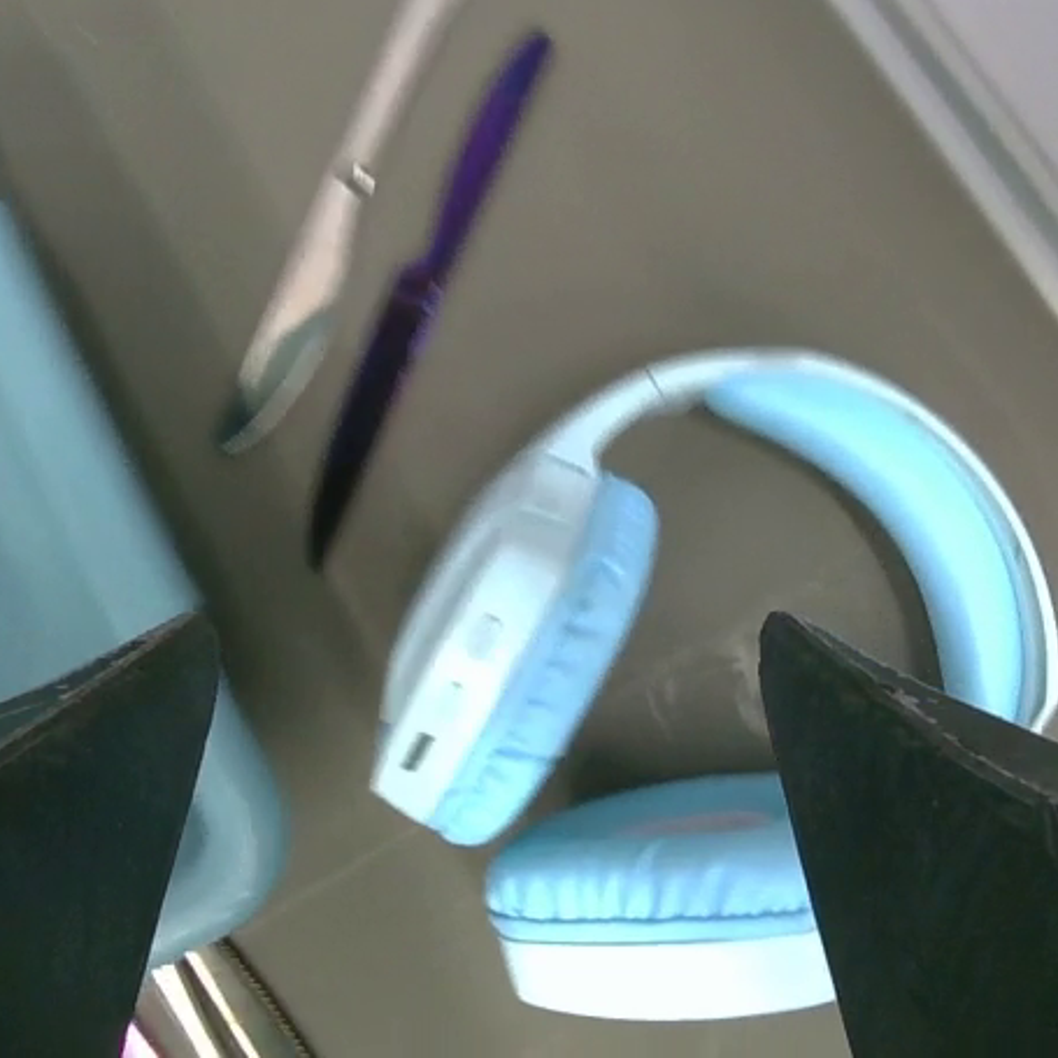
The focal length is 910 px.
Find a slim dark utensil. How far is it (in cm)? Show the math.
Position in the image: (412, 303)
Edge pixels: (306, 542), (531, 36)
Span in the image = √((531 − 306)² + (542 − 36)²) = 554 px
True span ≈ 20.8 cm
Distance = focal length × true span / span in the image = 910 × 20.8 / 554 = 34.2 cm
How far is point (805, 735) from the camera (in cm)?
12.8
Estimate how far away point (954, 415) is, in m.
0.32
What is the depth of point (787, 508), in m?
0.33
